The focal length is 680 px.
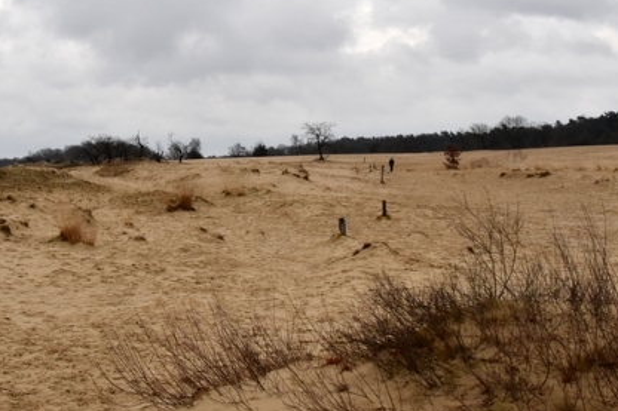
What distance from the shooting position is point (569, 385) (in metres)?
4.96

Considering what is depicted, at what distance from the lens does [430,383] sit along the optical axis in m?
5.33

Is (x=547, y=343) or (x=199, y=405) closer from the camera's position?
(x=547, y=343)

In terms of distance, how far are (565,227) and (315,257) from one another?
8359 mm

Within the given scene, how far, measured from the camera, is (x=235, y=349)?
264 inches

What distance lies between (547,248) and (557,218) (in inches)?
313

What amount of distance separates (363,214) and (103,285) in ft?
35.5

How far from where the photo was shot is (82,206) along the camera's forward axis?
75.9 feet

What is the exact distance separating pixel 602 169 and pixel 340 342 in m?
33.1

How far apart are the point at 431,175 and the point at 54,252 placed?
31423 mm

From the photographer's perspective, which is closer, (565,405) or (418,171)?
(565,405)

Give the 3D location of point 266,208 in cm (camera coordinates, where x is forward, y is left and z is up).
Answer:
(2369, 150, -9)

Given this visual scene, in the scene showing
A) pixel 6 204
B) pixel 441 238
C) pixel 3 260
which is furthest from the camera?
pixel 6 204

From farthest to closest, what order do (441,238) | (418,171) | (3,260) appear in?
(418,171) → (441,238) → (3,260)

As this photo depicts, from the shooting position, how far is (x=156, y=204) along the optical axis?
945 inches

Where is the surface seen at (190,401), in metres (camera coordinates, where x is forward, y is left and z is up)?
(6.42, 1.10, -1.80)

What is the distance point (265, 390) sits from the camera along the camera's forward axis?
613 centimetres

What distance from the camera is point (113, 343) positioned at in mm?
9540

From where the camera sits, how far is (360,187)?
121ft

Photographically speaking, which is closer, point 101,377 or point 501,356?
point 501,356

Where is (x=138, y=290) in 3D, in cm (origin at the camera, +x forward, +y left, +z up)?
(1305, 327, -161)

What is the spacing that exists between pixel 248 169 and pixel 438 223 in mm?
15607

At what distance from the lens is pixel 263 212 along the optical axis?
23034 millimetres
